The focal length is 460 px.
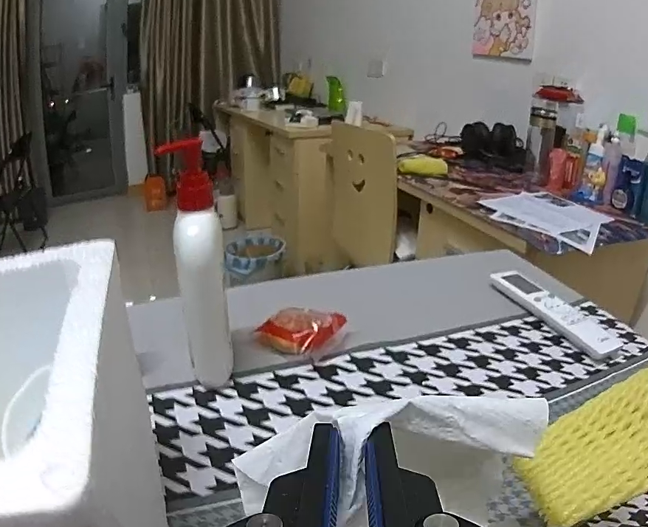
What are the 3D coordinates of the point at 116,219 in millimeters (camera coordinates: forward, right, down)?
(2998, -1476, -343)

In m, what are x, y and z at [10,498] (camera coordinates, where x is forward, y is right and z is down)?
(0.082, -0.079, 0.055)

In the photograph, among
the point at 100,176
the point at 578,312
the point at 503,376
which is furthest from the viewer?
the point at 100,176

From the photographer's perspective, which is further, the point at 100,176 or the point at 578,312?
the point at 100,176

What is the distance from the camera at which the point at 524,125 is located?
53.66 inches

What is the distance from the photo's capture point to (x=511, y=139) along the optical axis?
1281 mm

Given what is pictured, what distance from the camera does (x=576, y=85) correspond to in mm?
1133

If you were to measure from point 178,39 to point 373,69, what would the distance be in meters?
1.853

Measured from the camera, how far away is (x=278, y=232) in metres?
2.153

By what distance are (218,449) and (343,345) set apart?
0.543ft

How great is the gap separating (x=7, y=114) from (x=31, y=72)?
39.4cm

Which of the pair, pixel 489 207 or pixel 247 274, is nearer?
pixel 489 207

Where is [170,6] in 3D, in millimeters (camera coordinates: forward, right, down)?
(3028, -1210, -2050)

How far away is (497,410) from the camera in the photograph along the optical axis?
114 millimetres

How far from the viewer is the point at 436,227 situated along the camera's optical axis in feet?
3.268

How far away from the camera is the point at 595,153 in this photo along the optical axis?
102.9 cm

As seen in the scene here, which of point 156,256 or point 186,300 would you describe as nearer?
point 186,300

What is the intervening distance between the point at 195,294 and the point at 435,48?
1763 mm

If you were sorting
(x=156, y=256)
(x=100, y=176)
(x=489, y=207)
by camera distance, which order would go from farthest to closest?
(x=100, y=176) → (x=156, y=256) → (x=489, y=207)

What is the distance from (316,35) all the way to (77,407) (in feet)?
10.245

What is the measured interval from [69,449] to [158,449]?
0.221 meters

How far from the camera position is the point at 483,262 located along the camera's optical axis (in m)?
0.620

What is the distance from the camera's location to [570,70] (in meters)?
1.138
